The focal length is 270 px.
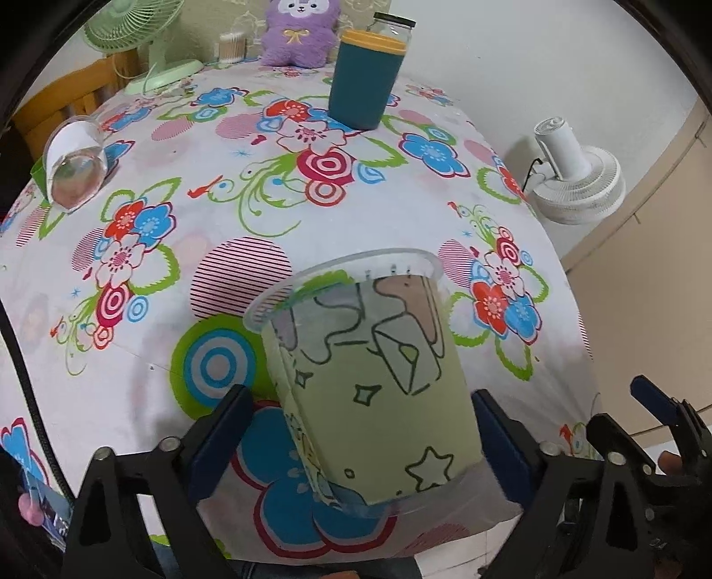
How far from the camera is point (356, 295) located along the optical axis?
0.228 ft

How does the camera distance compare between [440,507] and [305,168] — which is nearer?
[440,507]

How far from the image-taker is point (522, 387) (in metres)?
0.148

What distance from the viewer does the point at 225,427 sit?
83 millimetres

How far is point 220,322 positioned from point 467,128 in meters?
0.428

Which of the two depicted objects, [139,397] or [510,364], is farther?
[510,364]

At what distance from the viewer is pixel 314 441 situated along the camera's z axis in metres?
0.066

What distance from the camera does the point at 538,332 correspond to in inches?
6.77

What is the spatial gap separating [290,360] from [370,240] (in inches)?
4.67

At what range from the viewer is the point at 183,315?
0.404 feet

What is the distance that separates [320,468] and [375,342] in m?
0.038

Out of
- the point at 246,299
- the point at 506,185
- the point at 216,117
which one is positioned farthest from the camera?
the point at 506,185

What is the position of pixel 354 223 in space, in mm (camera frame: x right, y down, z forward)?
(-3, -58, 175)

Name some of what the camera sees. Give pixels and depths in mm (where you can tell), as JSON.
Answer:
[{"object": "tipped clear cup", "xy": [75, 164]}, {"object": "green desk fan", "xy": [142, 40]}, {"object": "purple plush", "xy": [298, 31]}, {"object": "floral tablecloth", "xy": [311, 214], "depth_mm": 171}, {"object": "pale green printed sleeve", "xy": [369, 382], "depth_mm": 64}]

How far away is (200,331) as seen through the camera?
0.401ft

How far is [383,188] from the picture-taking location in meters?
0.200

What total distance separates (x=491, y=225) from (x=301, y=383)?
0.717ft

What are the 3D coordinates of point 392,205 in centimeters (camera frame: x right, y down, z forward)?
(2.5, -7.8, 19.2)
